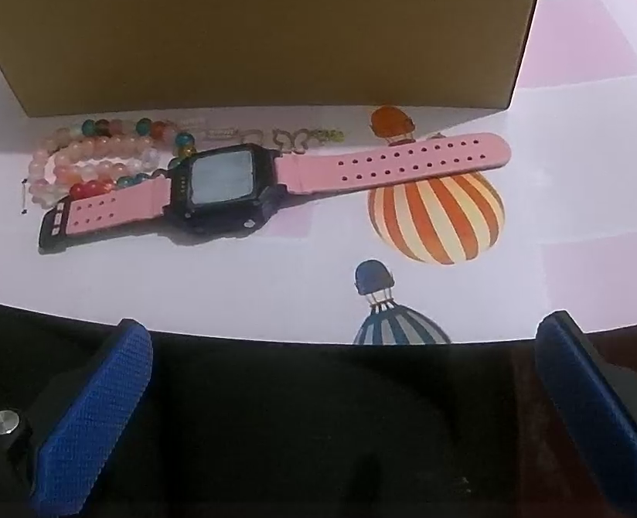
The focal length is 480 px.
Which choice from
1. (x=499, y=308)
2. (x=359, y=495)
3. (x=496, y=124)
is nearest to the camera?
(x=359, y=495)

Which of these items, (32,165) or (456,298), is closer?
(456,298)

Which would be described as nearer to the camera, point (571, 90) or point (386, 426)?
point (386, 426)

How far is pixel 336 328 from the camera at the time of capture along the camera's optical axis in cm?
17.8

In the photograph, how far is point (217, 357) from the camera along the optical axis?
177 millimetres

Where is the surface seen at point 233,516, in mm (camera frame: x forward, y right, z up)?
(148, -30, -91)

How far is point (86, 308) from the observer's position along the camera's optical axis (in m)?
0.189

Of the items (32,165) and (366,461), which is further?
(32,165)

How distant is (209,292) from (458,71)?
15.4 centimetres

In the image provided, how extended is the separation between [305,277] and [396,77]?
0.110 meters

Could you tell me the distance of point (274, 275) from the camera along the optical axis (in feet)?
0.628

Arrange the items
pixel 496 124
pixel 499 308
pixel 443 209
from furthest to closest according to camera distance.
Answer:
1. pixel 496 124
2. pixel 443 209
3. pixel 499 308

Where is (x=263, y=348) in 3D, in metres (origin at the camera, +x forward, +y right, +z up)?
(0.177, -0.021, -0.034)

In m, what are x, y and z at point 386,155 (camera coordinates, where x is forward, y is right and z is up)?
(0.216, 0.032, 0.048)

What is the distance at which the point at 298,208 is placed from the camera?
0.207m

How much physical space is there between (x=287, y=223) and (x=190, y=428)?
9.4 centimetres

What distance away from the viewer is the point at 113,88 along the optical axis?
0.241 metres

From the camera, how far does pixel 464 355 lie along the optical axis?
16.9 centimetres

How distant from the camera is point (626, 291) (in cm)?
16.7

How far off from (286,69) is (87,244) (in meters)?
0.129

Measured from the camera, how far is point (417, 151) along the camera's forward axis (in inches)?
8.49

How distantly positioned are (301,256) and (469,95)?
120 millimetres

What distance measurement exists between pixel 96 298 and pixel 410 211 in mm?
141
